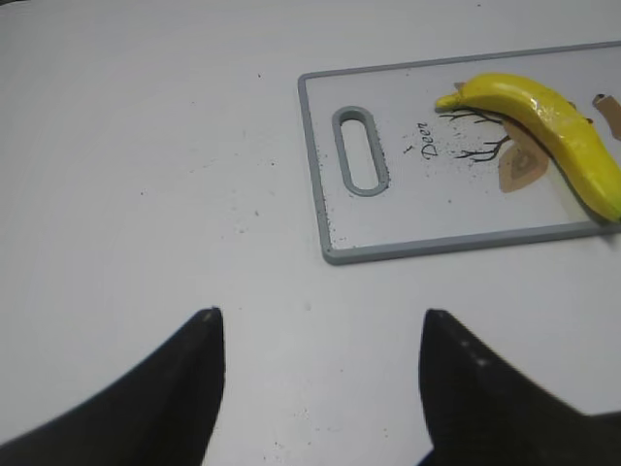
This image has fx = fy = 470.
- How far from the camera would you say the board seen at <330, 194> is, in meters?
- Relative to the camera, the board seen at <330, 194> sits at a depth of 0.41m.
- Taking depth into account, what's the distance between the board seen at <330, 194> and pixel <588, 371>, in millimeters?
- A string stretched from the board seen at <330, 194> to pixel <588, 371> would measure 226mm.
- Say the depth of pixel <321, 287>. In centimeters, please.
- The estimated depth of pixel <321, 287> from the camera is 36cm.
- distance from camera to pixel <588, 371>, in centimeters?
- Pixel <588, 371> sits 32cm from the camera.
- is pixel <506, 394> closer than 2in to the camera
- Nope
